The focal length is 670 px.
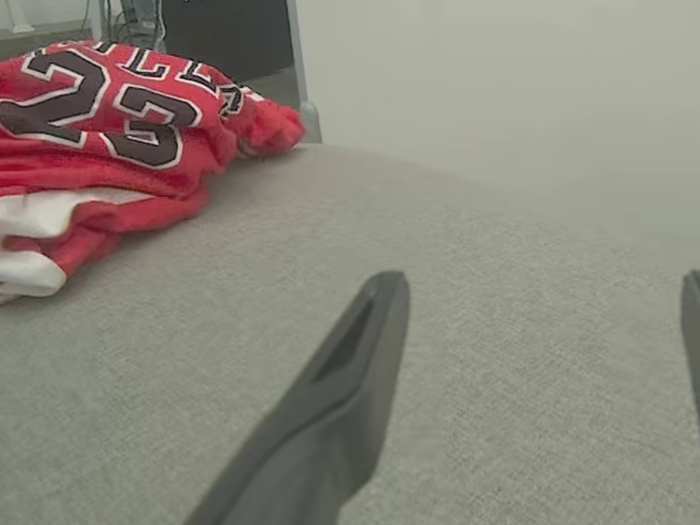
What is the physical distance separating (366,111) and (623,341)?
859mm

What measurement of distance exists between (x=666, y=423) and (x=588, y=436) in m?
0.03

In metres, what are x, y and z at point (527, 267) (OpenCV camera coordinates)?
(0.094, 0.004, 0.354)

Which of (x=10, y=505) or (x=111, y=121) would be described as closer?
(x=10, y=505)

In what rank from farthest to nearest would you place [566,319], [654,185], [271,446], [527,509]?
[654,185]
[566,319]
[527,509]
[271,446]

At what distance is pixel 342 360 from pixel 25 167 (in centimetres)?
34.2

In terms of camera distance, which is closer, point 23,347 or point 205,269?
point 23,347

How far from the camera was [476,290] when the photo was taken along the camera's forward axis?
0.33 m

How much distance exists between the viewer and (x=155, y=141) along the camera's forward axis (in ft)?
1.38

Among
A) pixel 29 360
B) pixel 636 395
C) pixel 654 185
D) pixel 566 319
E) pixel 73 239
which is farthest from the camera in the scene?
pixel 654 185

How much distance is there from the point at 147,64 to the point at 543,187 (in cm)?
53.3

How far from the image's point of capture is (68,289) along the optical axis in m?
0.38

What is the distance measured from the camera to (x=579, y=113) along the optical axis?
752 millimetres

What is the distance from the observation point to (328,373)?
0.09m

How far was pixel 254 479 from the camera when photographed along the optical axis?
75 millimetres

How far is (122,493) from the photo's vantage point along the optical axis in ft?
0.81

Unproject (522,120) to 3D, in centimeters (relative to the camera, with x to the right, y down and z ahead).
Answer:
(21.6, -18.2, 82.8)

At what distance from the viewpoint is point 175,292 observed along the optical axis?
36.3cm

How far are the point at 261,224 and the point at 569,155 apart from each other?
0.49 meters

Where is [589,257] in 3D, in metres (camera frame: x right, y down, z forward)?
(0.134, -0.002, 0.363)

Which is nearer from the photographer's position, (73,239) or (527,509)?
(527,509)

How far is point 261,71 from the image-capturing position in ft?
8.01

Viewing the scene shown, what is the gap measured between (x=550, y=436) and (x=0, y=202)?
10.82 inches
